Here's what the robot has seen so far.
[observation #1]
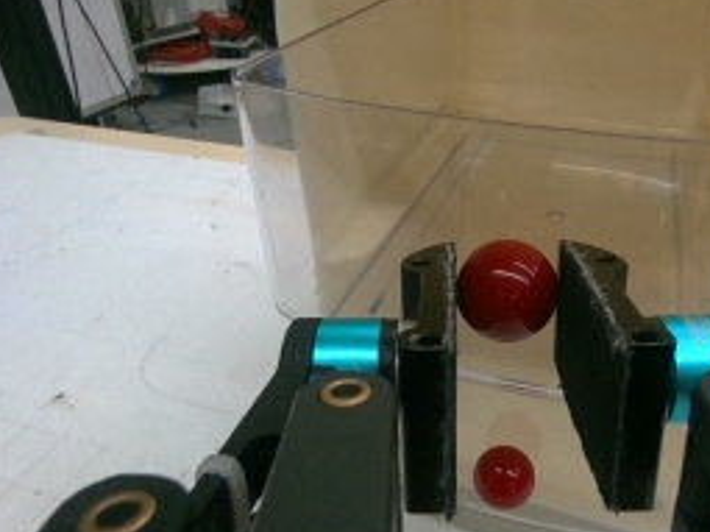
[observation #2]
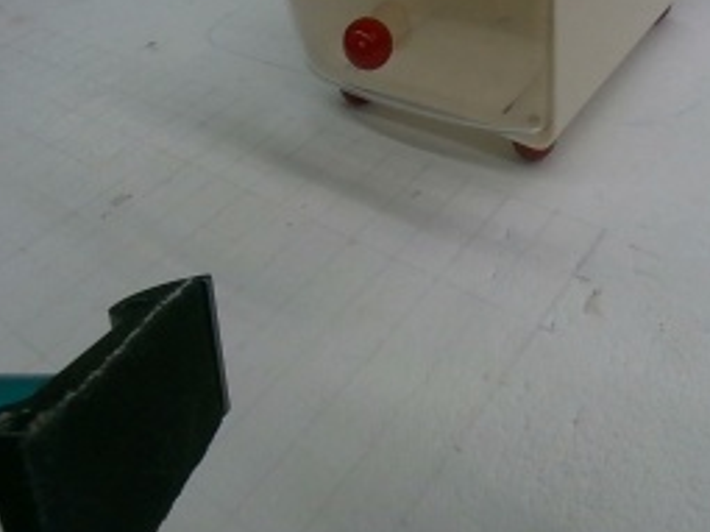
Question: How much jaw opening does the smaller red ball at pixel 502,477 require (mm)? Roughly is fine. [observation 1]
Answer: 16 mm

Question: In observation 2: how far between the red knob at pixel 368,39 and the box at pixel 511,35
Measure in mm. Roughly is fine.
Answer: 48 mm

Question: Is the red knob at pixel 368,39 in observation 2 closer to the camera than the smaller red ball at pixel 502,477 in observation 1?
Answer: No

